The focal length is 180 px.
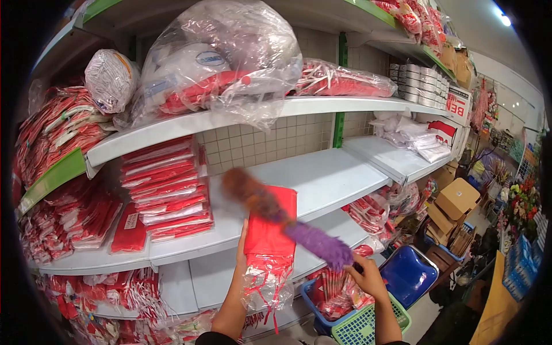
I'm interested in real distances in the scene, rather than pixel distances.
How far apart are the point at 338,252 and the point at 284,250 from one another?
0.115 meters

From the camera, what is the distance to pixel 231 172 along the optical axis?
389 mm

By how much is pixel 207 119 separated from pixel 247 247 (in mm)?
266

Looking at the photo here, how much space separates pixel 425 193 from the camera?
1190 millimetres

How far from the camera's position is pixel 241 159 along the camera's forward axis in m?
0.724

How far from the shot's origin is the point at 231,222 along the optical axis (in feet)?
1.494

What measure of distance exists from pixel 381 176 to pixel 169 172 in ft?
2.364

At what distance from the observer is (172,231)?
37.2 centimetres

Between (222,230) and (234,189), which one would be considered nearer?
(234,189)

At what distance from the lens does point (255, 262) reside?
319 mm

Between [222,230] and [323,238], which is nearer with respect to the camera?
[323,238]

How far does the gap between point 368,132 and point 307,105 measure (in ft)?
2.994

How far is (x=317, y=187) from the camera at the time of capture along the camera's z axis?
573mm

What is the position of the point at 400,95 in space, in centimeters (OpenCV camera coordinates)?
(70.8, -47.3, 82.1)

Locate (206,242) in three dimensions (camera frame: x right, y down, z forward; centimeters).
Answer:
(-19.3, 17.2, 39.2)

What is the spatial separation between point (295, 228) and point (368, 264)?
0.599 ft

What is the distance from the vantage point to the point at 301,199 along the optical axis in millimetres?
524

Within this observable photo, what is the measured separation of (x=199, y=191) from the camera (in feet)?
1.237

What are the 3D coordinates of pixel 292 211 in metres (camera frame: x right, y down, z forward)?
(0.023, 0.094, 0.435)

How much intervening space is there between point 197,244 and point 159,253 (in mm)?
113
